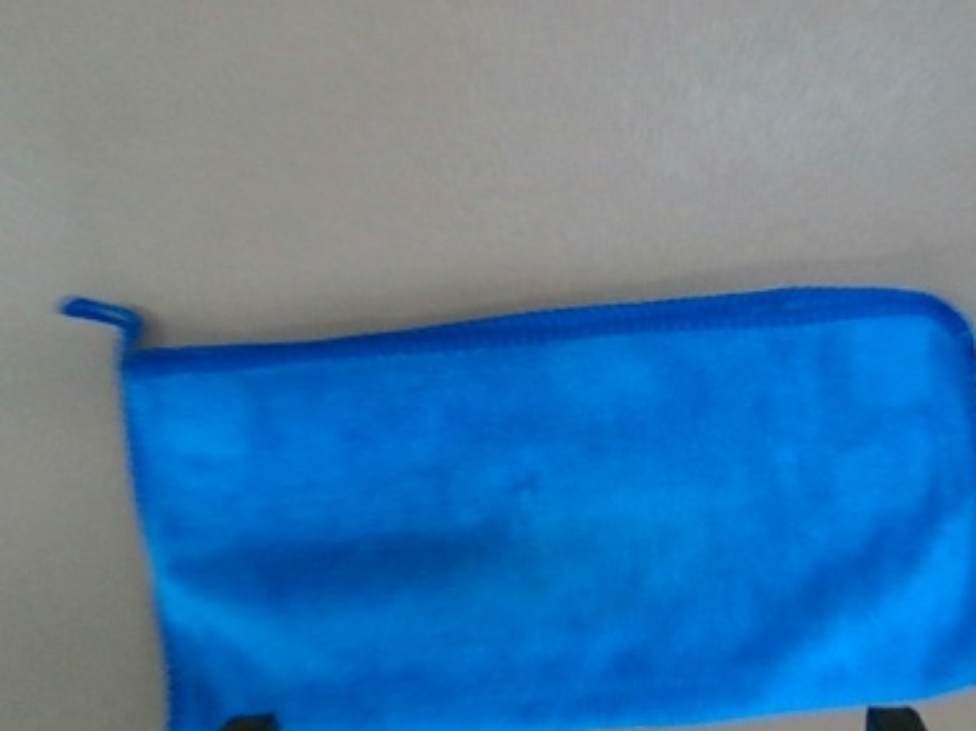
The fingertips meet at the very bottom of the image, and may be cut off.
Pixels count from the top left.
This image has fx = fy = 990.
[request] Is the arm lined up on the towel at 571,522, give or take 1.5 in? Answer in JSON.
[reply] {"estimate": true}
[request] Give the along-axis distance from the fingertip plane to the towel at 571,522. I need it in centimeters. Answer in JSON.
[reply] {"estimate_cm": 17.6}
